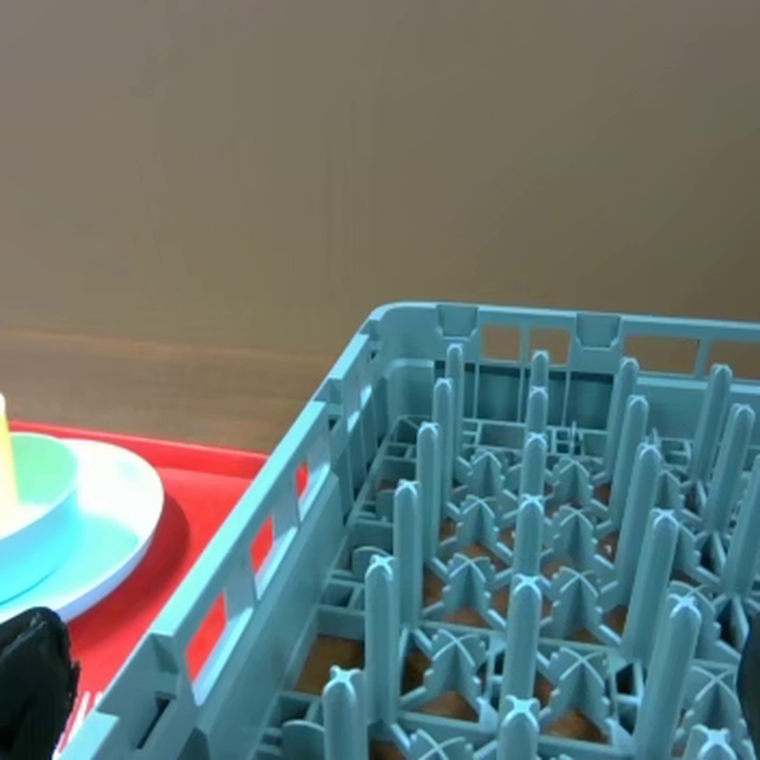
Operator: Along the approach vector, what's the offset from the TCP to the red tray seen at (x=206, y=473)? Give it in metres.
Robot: ~0.329 metres
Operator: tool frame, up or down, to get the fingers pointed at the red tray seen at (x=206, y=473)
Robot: down
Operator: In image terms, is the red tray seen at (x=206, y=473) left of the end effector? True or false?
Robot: true
